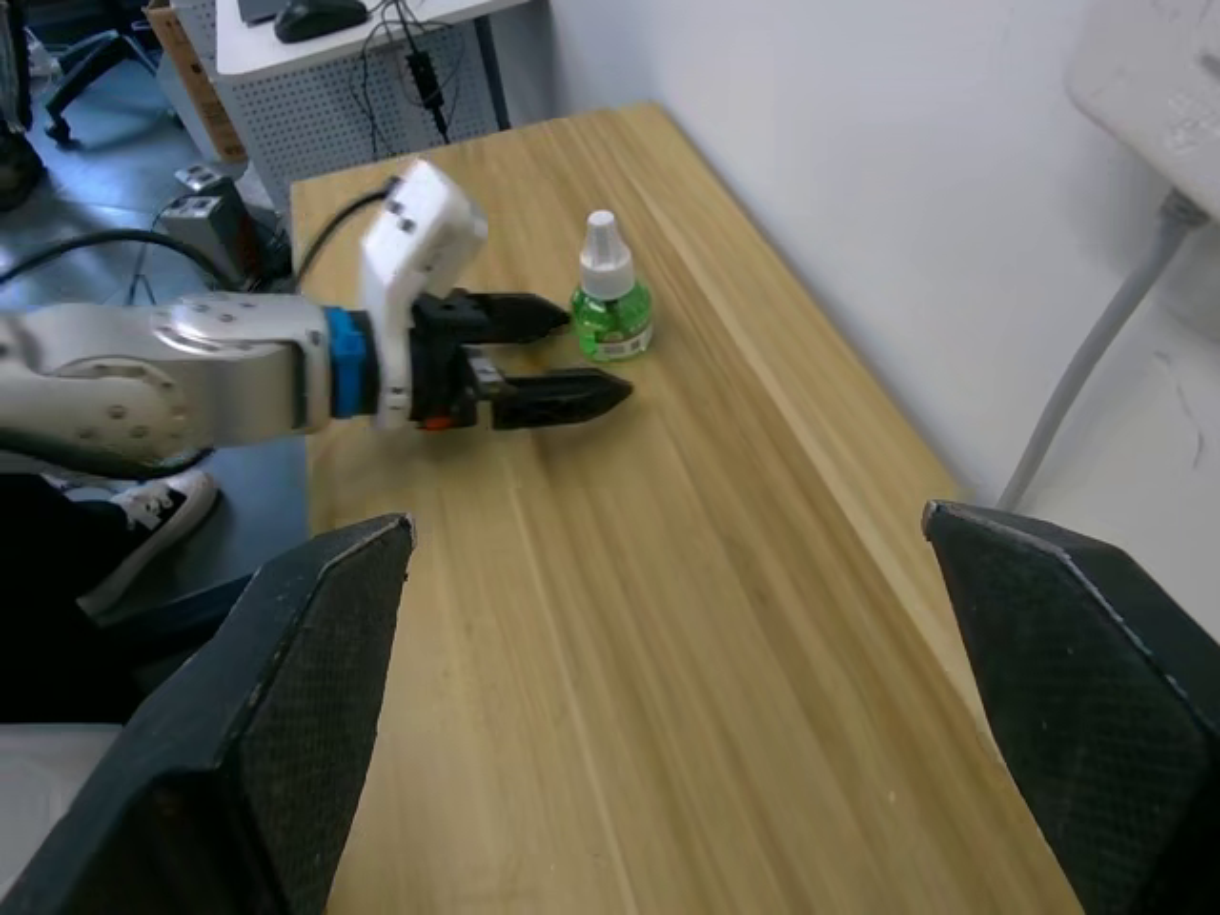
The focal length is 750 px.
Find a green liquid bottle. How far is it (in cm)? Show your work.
Pixel: (612, 304)
Edges: (611, 214), (611, 359)
Size in the image = 359 − 214 = 145 px
Actual size ≈ 7.6 cm
Distance = focal length × actual size / size in the image = 750 × 7.6 / 145 = 39.3 cm
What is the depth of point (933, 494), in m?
0.326
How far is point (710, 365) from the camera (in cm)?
38.9
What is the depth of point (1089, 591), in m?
0.072
